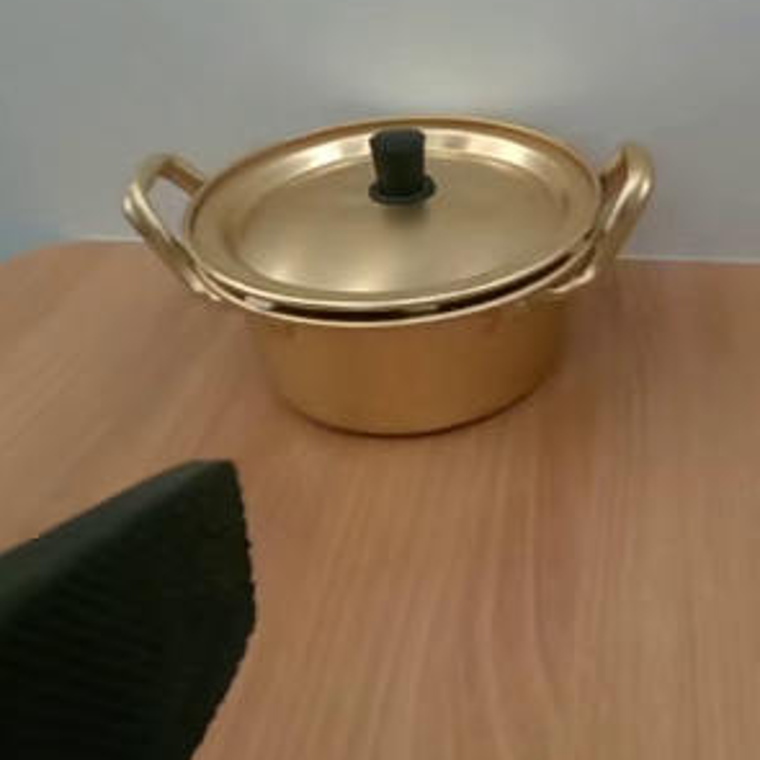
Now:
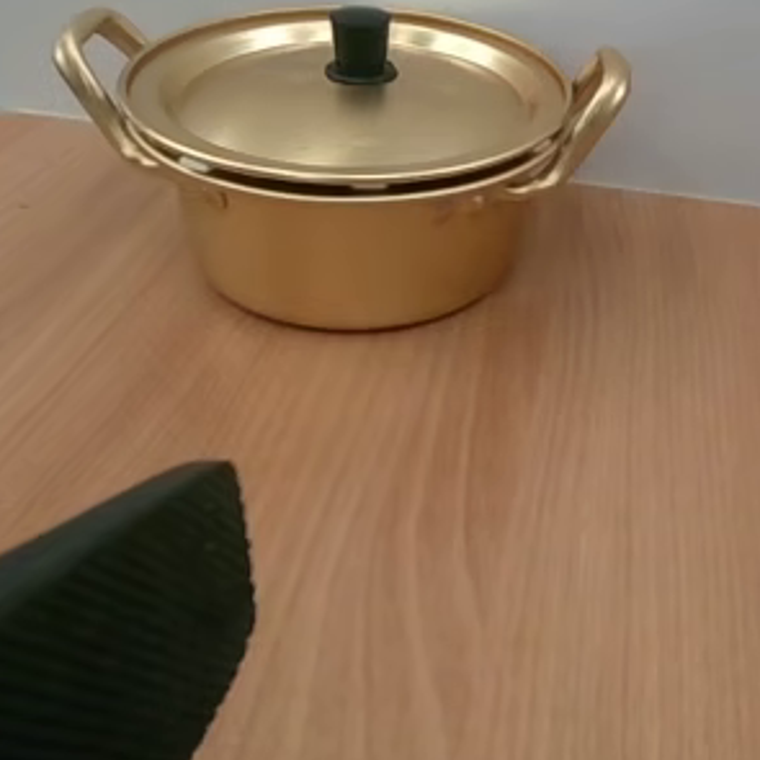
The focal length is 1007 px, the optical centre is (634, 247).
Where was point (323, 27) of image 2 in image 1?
[367, 141]
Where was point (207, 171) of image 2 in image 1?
[271, 307]
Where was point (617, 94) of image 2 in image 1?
[642, 188]
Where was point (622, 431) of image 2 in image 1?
[675, 510]
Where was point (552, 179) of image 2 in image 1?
[589, 274]
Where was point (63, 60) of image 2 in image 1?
[131, 209]
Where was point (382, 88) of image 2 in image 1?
[423, 204]
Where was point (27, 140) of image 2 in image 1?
[102, 267]
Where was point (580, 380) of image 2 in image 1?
[633, 461]
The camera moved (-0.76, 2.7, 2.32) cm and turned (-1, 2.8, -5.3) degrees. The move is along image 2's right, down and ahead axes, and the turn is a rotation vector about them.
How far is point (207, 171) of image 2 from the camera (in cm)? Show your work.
Same point in image 1: (271, 307)
Lens distortion: small
With the camera's turn undone = (271, 307) rotated by (1, -2.8, 5.3) degrees = (211, 254)
Parallax in y = 254 - 171 = 83 px
Pixels from centre = 254 - 247 = 7 px
Depth = (focal length · move down - pixels from centre · move ahead) / parallax = (1007 · 2.7 - 7 · 2.32) / 83 = (2718.9 - 16.24) / 83 = 2702.66 / 83 = 32.6 cm
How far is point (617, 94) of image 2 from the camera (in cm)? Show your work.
Same point in image 1: (642, 188)
Lens distortion: small
With the camera's turn undone = (642, 188) rotated by (1, -2.8, 5.3) degrees = (599, 169)
Parallax in y = 169 - 94 = 75 px
Pixels from centre = 169 - 247 = -78 px
Depth = (focal length · move down - pixels from centre · move ahead) / parallax = (1007 · 2.7 - (-78) · 2.32) / 75 = (2718.9 - (-180.96)) / 75 = 2899.86 / 75 = 38.7 cm
